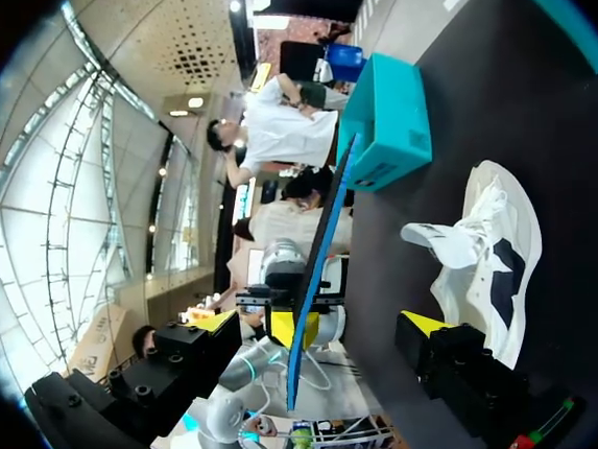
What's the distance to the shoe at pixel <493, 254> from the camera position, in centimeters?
About 16.0 cm.
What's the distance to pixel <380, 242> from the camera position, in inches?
About 25.6 in.
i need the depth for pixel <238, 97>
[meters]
About 5.792 m.
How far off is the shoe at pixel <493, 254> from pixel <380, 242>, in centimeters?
About 49.3 cm.
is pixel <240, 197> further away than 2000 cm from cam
No.
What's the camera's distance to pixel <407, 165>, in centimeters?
About 45.6 cm.
